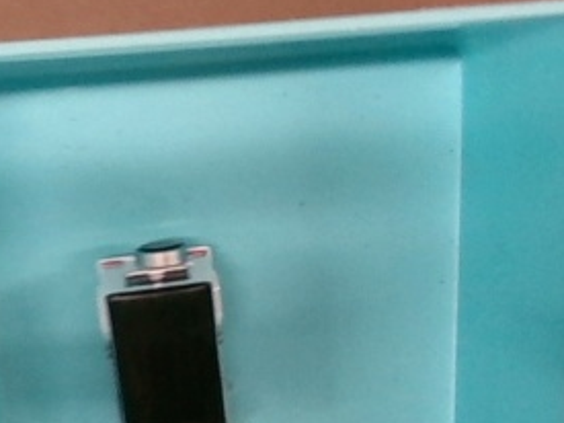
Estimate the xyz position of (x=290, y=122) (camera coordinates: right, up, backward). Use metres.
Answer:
(0.002, 0.039, -0.359)

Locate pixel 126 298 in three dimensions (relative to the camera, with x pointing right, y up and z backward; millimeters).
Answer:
(-64, -36, -320)

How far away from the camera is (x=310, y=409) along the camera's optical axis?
387 mm

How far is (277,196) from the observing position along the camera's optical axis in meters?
0.364

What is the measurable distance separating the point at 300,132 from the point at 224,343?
0.103 meters

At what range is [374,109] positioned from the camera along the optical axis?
36.6 centimetres

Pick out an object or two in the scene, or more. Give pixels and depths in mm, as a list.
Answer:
- white jeep toy (171, 372): 331 mm
- turquoise bin (540, 311): 319 mm

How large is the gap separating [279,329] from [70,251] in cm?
10.5

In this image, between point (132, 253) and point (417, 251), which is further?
point (417, 251)

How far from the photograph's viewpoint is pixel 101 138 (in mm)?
342

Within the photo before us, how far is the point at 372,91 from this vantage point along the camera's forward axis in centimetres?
36.5

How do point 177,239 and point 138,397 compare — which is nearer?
point 138,397

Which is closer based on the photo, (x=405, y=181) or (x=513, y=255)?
(x=513, y=255)

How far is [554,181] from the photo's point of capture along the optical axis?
30.5 cm

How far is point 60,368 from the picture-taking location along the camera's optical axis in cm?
35.7

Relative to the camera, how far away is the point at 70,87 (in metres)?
0.335

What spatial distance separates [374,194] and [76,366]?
0.519 feet
